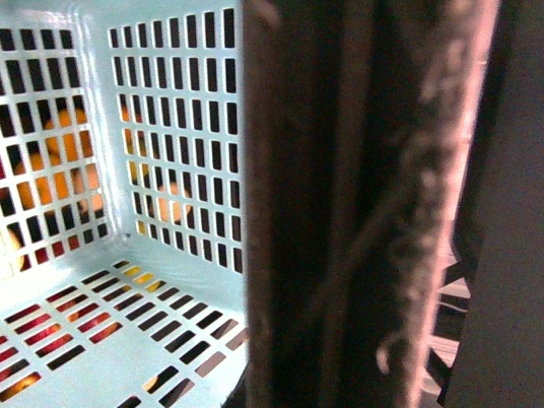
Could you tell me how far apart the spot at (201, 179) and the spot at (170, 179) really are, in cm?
3.0 cm
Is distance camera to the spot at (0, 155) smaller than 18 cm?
no
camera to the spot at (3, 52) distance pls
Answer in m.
0.257 m
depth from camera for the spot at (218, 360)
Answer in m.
0.260 m
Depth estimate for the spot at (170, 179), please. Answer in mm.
307 mm
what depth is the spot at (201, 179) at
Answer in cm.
29.2 cm
